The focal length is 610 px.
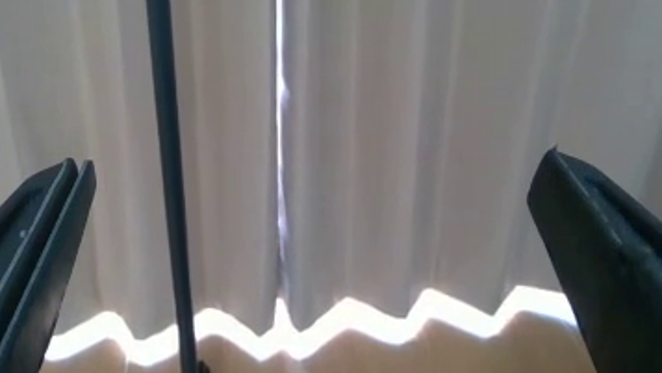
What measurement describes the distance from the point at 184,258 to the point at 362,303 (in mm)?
513

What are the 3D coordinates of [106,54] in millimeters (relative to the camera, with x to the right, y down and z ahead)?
(-309, -181, 806)

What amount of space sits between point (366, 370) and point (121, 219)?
493 millimetres

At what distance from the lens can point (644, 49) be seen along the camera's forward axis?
0.945 meters

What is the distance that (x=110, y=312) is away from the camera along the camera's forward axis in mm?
1080

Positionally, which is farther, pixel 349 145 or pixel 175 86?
pixel 349 145

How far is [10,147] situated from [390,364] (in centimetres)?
72.8

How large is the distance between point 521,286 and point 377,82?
19.66 inches

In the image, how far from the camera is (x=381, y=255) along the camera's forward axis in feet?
3.503

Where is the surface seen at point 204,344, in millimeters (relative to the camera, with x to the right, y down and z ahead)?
(-234, 289, 1084)

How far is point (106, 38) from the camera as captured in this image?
2.608ft

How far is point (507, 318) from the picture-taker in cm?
116.9

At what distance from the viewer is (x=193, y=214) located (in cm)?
98.8

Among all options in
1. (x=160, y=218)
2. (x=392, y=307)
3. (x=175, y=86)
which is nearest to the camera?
(x=175, y=86)

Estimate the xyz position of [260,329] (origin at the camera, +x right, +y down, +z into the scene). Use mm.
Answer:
(-131, 259, 1086)

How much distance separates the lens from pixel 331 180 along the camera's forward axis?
3.230ft

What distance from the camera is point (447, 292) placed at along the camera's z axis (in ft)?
3.755

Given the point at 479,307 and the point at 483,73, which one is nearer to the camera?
the point at 483,73

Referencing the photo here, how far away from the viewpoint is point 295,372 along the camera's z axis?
104.9cm

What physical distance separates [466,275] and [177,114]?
69.4 cm

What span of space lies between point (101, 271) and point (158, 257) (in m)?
0.130

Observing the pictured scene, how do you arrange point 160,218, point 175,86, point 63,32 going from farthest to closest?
point 160,218 → point 63,32 → point 175,86

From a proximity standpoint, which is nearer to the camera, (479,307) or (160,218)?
(160,218)
